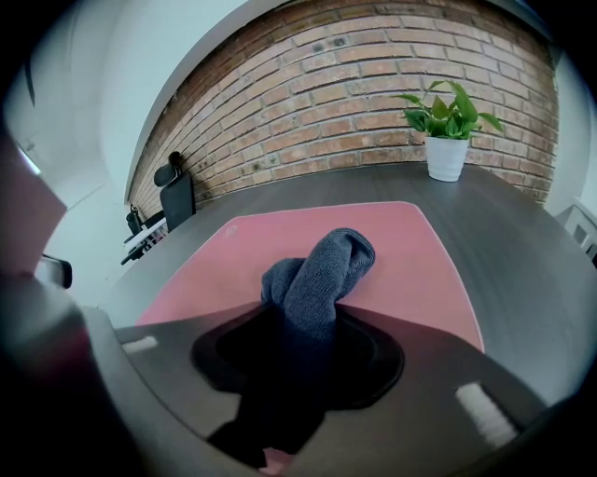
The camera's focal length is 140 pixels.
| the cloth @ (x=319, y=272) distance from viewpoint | 8.5 centimetres. |
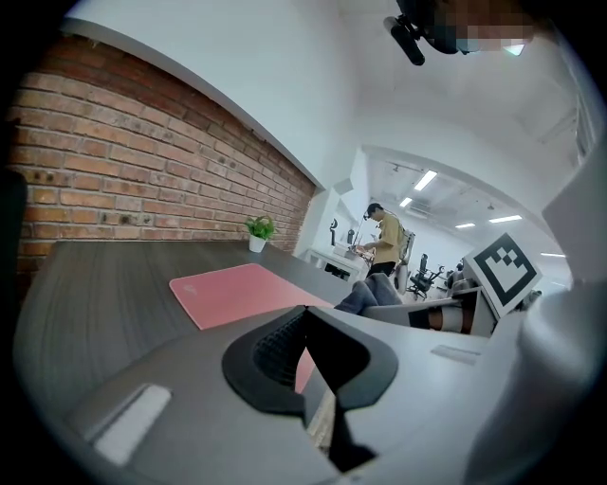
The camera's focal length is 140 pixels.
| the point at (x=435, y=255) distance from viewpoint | 371.5 centimetres. |
